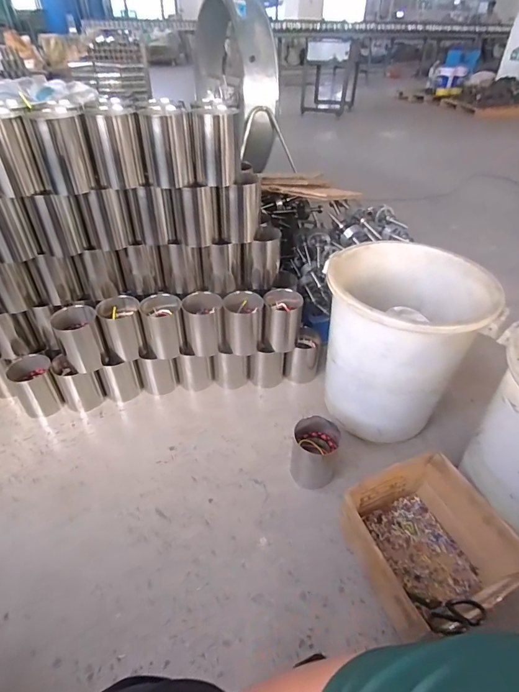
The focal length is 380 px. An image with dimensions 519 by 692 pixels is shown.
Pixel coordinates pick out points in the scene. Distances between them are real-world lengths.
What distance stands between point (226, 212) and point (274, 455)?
70.5 cm

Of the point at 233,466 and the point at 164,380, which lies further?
the point at 164,380

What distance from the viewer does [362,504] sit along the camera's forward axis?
933 millimetres

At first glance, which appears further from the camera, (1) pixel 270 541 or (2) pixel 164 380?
(2) pixel 164 380

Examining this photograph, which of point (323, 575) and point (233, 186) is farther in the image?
point (233, 186)

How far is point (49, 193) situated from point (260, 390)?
84.8cm

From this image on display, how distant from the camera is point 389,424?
42.76 inches

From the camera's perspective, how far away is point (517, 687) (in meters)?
0.174

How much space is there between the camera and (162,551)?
90.8 centimetres

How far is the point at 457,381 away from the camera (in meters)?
1.318

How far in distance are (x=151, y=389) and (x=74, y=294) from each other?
1.266 ft

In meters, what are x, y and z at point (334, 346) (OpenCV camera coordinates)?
(0.208, 0.001, 1.057)

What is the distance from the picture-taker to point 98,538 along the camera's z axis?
3.025ft

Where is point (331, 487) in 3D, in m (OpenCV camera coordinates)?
(0.195, 0.385, 1.042)

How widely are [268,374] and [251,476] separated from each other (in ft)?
1.253

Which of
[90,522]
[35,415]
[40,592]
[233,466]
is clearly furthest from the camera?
[35,415]

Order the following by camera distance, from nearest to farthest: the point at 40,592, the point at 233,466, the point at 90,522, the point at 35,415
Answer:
the point at 40,592 < the point at 90,522 < the point at 233,466 < the point at 35,415

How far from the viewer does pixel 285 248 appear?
5.109 feet

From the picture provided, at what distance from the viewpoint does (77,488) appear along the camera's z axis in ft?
3.376

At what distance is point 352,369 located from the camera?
1008mm

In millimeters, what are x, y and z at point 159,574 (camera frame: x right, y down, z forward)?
(-228, 518, 869)

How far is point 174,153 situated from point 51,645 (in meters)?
1.113

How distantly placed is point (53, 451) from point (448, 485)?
3.554 feet
